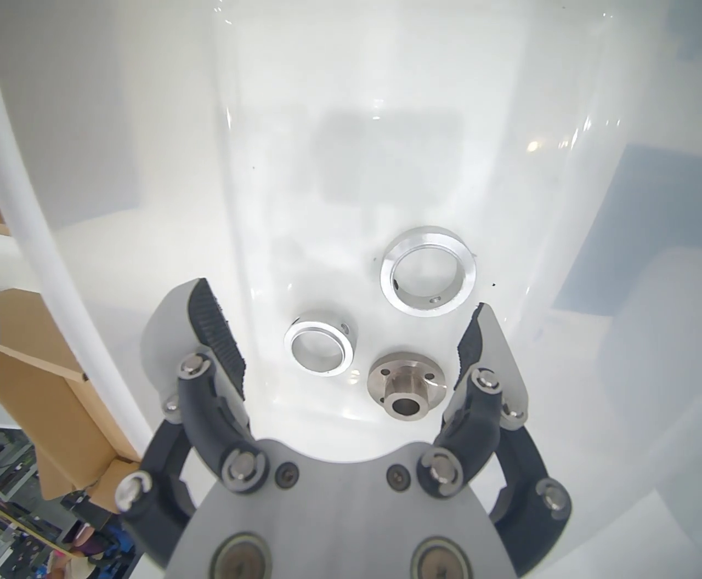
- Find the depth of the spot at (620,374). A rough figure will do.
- 17 centimetres
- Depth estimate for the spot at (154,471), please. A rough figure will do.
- 7 centimetres
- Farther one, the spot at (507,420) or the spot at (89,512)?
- the spot at (89,512)
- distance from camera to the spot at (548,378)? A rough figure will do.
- 17 centimetres
